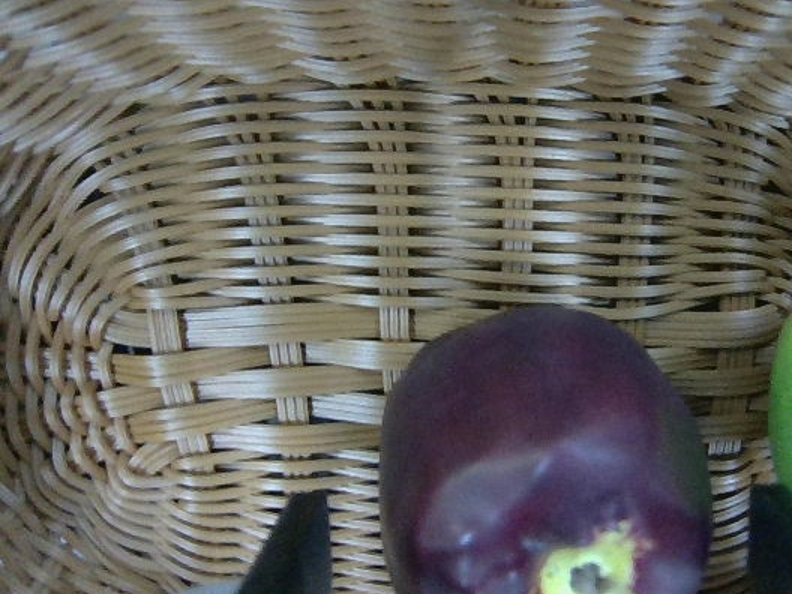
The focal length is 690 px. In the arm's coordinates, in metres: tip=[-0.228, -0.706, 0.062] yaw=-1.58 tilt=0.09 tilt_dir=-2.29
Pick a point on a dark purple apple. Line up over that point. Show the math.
Dark purple apple: pixel (540, 464)
Spot straight below the gripper: (536, 509)
Error right in the image ~ -0.002 m
Error up in the image ~ 0.024 m
Image right, in the arm's axes = (cos(yaw), sin(yaw)) = (cos(-1.58), sin(-1.58)) = (-0.009, -1.000)
Image up, in the arm's axes = (-sin(yaw), cos(yaw)) = (1.000, -0.009)
Move = error right * image right + error up * image up = -0.002 * (-0.009, -1.000) + 0.024 * (1.000, -0.009) = (0.024, 0.002) m
New position = tip + move = (-0.228, -0.706) + (0.024, 0.002) = (-0.204, -0.704) m
Length of the move = sqrt(0.024**2 + 0.002**2) = 0.024 m
Already lined up (within 0.02 m)? 0.024 >= 0.02, so no
